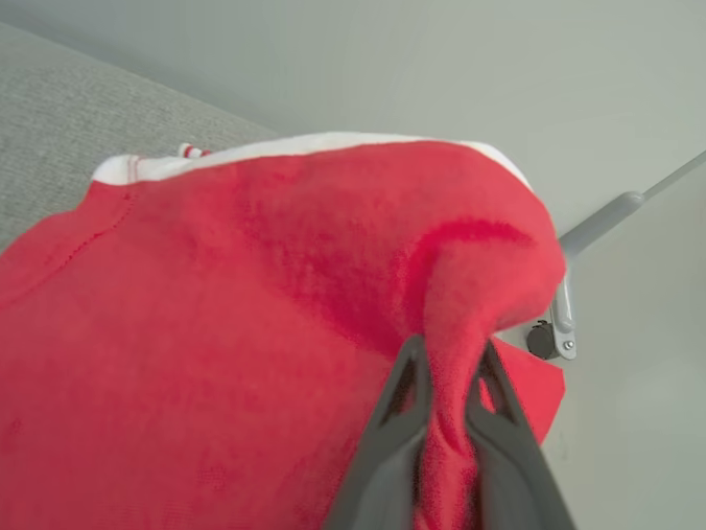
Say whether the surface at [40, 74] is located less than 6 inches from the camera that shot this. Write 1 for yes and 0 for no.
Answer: 0
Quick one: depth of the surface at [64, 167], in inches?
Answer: 8.9 inches.
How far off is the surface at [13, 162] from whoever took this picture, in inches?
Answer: 8.5 inches.
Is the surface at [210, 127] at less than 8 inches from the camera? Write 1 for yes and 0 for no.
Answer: 0
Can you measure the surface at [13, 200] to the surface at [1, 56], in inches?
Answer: 2.9 inches.
